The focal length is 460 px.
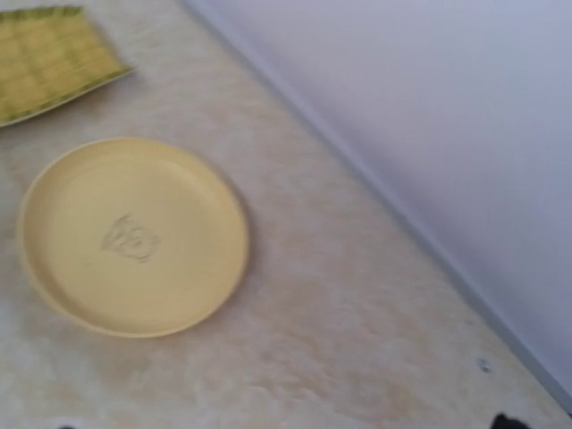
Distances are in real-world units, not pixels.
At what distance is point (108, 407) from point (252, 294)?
0.535 ft

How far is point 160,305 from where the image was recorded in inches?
14.75

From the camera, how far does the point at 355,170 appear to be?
22.47 inches

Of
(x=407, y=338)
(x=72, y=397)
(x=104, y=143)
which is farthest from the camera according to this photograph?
(x=407, y=338)

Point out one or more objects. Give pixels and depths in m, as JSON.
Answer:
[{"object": "plate", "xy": [134, 237], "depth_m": 0.401}]

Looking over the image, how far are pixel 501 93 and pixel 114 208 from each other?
390 mm

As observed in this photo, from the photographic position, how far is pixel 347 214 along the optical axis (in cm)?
52.3

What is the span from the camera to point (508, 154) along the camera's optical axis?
1.448 ft

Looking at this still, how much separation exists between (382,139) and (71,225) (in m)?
0.36

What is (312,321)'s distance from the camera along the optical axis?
1.408 ft

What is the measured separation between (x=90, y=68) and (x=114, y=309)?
0.894 ft

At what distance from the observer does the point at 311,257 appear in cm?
47.0

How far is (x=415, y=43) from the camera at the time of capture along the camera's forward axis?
1.488 feet

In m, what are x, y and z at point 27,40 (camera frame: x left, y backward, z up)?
(0.290, -0.461, 0.199)

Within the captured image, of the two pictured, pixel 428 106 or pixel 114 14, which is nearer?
pixel 428 106

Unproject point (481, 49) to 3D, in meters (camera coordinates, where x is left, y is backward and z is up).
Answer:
(-0.196, -0.411, 0.162)

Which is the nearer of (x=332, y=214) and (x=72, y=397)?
(x=72, y=397)

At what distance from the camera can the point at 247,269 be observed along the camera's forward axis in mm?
434
